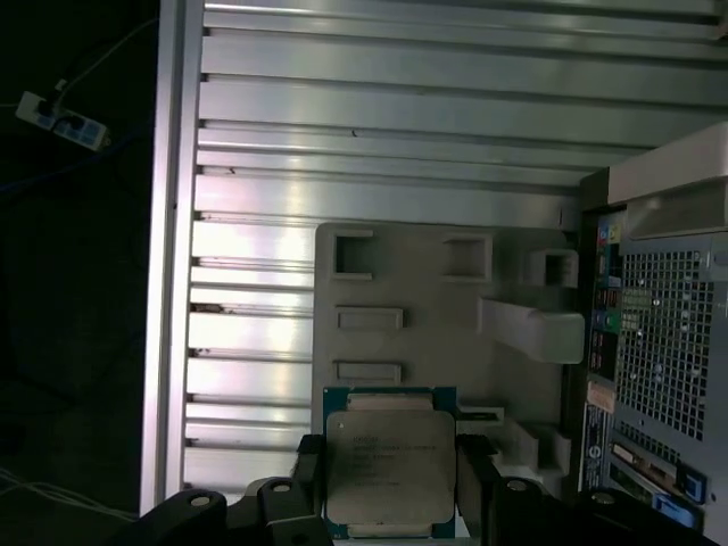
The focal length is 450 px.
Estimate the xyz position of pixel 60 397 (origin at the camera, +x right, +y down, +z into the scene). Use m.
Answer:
(-0.808, 0.317, 1.196)

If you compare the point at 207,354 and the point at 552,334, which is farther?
the point at 207,354

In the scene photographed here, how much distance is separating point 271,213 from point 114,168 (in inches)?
39.57

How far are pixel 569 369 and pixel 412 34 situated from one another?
1.045 ft

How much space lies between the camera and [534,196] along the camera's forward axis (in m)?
0.393

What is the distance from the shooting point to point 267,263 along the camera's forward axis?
0.391 metres

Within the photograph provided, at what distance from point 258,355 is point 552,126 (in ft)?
1.067

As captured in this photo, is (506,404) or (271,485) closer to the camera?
(271,485)

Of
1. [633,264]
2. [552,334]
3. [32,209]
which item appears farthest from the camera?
[32,209]

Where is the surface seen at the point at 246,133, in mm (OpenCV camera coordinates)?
(-100, -126, 388)

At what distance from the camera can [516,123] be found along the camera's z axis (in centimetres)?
39.2

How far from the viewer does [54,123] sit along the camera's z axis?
1.152 m

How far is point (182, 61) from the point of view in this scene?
38.8 centimetres

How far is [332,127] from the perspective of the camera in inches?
15.40

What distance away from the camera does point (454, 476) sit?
5.85 inches

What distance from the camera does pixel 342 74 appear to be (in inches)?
15.31

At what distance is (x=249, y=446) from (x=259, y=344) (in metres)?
0.092

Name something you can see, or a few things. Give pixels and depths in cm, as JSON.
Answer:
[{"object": "grey fixture plate", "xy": [432, 330], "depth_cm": 38.8}, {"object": "cpu", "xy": [389, 471], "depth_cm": 14.8}]
